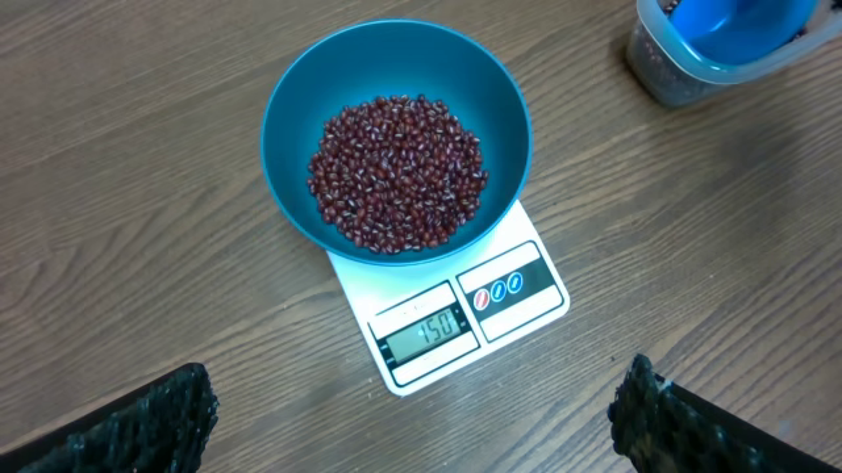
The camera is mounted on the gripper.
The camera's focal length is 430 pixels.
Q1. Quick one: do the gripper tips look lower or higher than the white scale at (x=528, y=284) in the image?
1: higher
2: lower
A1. 2

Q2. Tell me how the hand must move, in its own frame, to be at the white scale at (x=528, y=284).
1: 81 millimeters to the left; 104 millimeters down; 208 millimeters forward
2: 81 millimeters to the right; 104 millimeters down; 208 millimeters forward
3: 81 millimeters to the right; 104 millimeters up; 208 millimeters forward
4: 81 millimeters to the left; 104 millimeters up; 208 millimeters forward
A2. 2

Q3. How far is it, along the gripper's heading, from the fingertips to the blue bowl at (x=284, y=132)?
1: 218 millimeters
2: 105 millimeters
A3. 1

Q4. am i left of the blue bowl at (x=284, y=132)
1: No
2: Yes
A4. 1

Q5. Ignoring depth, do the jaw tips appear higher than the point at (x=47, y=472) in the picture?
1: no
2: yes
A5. 2

